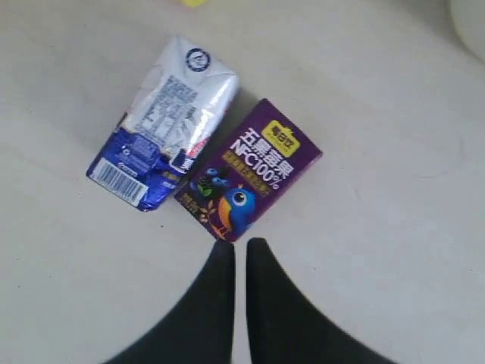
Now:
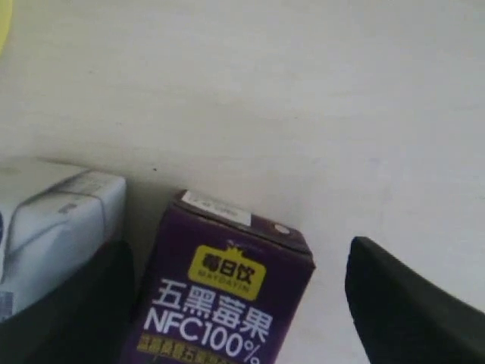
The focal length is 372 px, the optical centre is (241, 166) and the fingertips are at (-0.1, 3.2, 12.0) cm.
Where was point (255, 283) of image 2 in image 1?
[291, 150]
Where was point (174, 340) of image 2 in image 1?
[240, 161]
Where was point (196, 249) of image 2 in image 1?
[271, 121]
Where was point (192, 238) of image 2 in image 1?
[271, 116]
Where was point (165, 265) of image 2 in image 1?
[253, 122]
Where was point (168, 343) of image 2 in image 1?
[237, 161]
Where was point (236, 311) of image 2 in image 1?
[276, 159]
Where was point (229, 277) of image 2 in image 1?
[281, 142]
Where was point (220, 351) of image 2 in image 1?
[260, 176]
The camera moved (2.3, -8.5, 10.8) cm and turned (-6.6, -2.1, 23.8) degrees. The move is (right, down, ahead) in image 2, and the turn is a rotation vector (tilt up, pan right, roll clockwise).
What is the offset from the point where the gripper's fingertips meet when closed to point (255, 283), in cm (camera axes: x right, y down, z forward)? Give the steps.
Same point in image 1: (291, 150)
Lens distortion: small
With the camera's turn undone = (291, 150) rotated by (6.6, 2.1, -23.8) degrees = (286, 86)
Shift in y = 86 - 283 = -197 px
Pixels from centre = 86 - 166 = -80 px
Depth = (focal length * move down - pixels from centre * move ahead) / shift = (372 * (-8.5) - (-80) * 10.8) / (-197) = (-3162 - (-864)) / (-197) = -2298 / (-197) = 11.7 cm
Right of the camera = (x - centre x) * depth / focal length = (255 - 241) * 11.7 / 372 = 0.4 cm
Down from the camera = (y - centre y) * depth / focal length = (283 - 166) * 11.7 / 372 = 3.7 cm
From the fingertips = (right, down, depth) - fingertips = (0.4, 3.7, 11.7) - (-0.1, 3.2, 12.0) = (0.5, 0.5, -0.3) cm
Would the fingertips close on that exact spot? yes
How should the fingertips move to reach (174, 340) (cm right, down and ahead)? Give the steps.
Same point in image 1: (240, 161)
Lens distortion: small
With the camera's turn undone = (240, 161) rotated by (6.6, 2.1, -23.8) degrees = (243, 117)
Shift in y = 117 - 340 = -223 px
Pixels from centre = 117 - 166 = -49 px
Depth = (focal length * move down - pixels from centre * move ahead) / shift = (372 * (-8.5) - (-49) * 10.8) / (-223) = (-3162 - (-529.2)) / (-223) = -2632.8 / (-223) = 11.8 cm
Right of the camera = (x - centre x) * depth / focal length = (174 - 241) * 11.8 / 372 = -2.1 cm
Down from the camera = (y - centre y) * depth / focal length = (340 - 166) * 11.8 / 372 = 5.5 cm
From the fingertips = (right, down, depth) - fingertips = (-2.1, 5.5, 11.8) - (-0.1, 3.2, 12.0) = (-2.0, 2.3, -0.2) cm
Would the fingertips close on that exact spot? no
